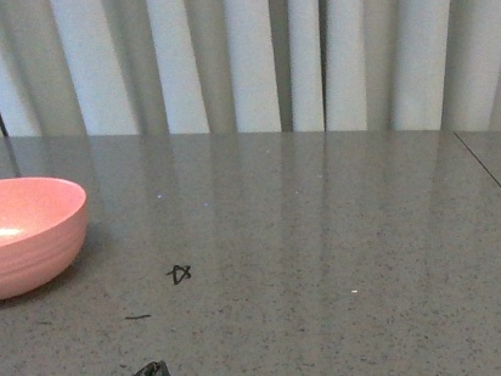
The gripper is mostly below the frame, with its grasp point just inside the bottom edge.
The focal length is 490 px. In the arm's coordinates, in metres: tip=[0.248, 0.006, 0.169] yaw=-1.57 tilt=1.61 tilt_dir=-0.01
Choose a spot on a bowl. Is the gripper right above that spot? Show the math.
Bowl: at (24, 241)
Spot straight below the gripper: below the picture
Error right in the picture ≈ -0.193 m
Error up in the picture ≈ 0.197 m
Picture right, in the arm's axes = (cos(yaw), sin(yaw)) = (cos(-1.57), sin(-1.57)) = (0.001, -1.000)
Picture up, in the arm's axes = (-sin(yaw), cos(yaw)) = (1.000, 0.001)
Move = error right × picture right + error up × picture up = -0.193 × (0.001, -1.000) + 0.197 × (1.000, 0.001) = (0.197, 0.193) m
New position = tip + move = (0.248, 0.006) + (0.197, 0.193) = (0.445, 0.199) m
Distance to move = √(0.197² + 0.193²) = 0.276 m
Lined up (within 0.02 m)? 0.276 ≥ 0.02, so no
